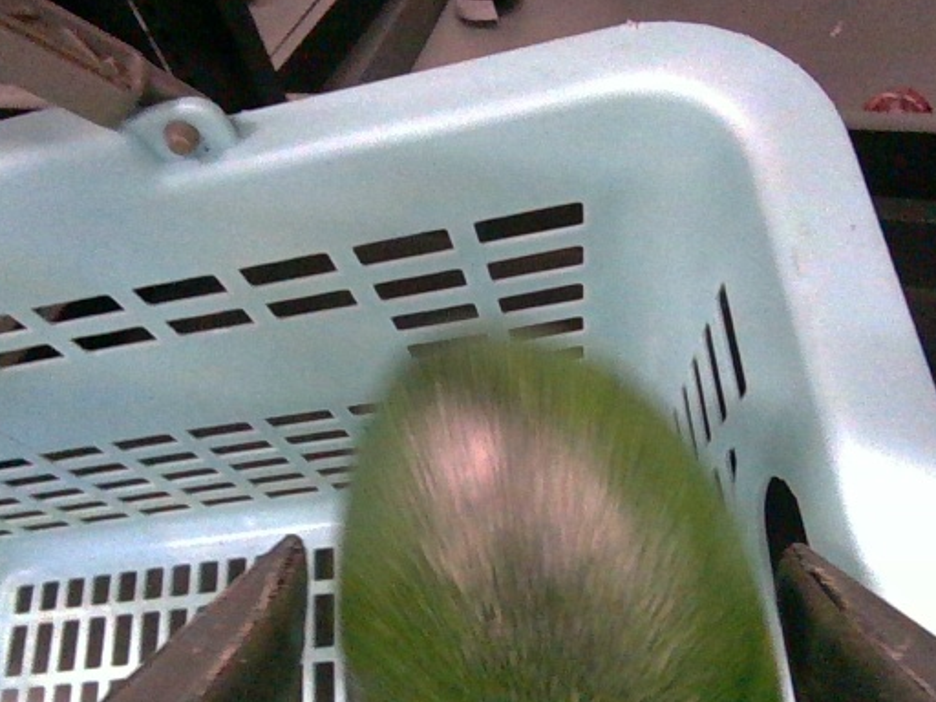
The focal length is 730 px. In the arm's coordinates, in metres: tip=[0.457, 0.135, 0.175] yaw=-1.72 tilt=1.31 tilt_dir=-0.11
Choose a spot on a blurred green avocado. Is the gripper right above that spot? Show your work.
Blurred green avocado: at (549, 598)
Spot straight below the gripper: (535, 567)
Offset right in the picture ≈ 0.001 m
Offset up in the picture ≈ -0.008 m
Picture right, in the arm's axes = (cos(yaw), sin(yaw)) = (cos(-1.72), sin(-1.72)) = (-0.149, -0.989)
Picture up, in the arm's axes = (-sin(yaw), cos(yaw)) = (0.989, -0.149)
Move = offset right × picture right + offset up × picture up = 0.001 × (-0.149, -0.989) + (-0.008) × (0.989, -0.149) = (-0.008, 0.000) m
Target = tip + move = (0.457, 0.135) + (-0.008, 0.000) = (0.449, 0.135) m
Length of the move = √((-0.008)² + 0.000²) = 0.008 m
Lined up (within 0.02 m)? 0.008 < 0.02, so yes
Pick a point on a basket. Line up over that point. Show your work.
Basket: at (498, 114)
Spot straight below the gripper: (535, 567)
Offset right in the picture ≈ -0.001 m
Offset up in the picture ≈ 0.087 m
Picture right, in the arm's axes = (cos(yaw), sin(yaw)) = (cos(-1.72), sin(-1.72)) = (-0.149, -0.989)
Picture up, in the arm's axes = (-sin(yaw), cos(yaw)) = (0.989, -0.149)
Move = offset right × picture right + offset up × picture up = -0.001 × (-0.149, -0.989) + 0.087 × (0.989, -0.149) = (0.086, -0.012) m
Target = tip + move = (0.457, 0.135) + (0.086, -0.012) = (0.543, 0.123) m
Length of the move = √(0.086² + (-0.012)²) = 0.087 m
Lined up before moving (within 0.02 m)? 0.087 ≥ 0.02, so no
